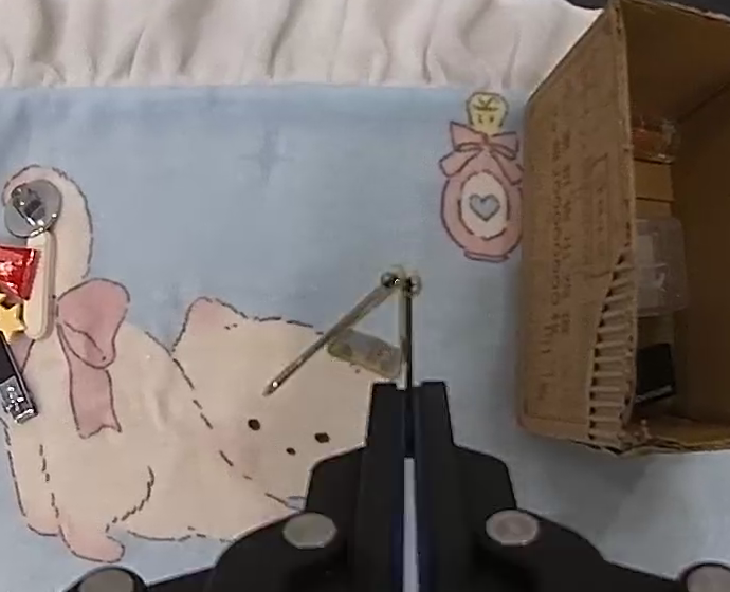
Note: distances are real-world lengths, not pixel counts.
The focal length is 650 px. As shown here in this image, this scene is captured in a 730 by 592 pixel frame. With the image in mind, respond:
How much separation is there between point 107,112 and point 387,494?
0.342 m

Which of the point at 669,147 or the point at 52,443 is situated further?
the point at 669,147

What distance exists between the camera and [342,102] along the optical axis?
376mm

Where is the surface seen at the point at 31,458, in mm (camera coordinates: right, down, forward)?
(-193, 97, 332)

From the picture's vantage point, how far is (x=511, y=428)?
35.8cm

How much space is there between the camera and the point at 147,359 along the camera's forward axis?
1.139 feet

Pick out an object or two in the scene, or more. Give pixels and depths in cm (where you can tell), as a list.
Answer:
- blue cartoon mat [202, 189]: 36.3 cm
- gold binder clip [382, 321]
- red candy [3, 265]: 33.4 cm

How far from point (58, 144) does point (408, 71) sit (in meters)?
0.222

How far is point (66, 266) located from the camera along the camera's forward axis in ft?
1.144

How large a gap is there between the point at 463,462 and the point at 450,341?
264 mm

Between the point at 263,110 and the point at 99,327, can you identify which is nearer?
the point at 99,327

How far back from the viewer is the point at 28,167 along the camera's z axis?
0.353m

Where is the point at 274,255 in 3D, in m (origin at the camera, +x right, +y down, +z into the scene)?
(-0.051, -0.022, 0.362)

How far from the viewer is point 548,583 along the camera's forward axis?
0.233 ft

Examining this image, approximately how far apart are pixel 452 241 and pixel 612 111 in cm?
13.7

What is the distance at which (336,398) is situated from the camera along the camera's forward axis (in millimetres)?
354

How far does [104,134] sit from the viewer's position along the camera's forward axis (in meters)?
0.361
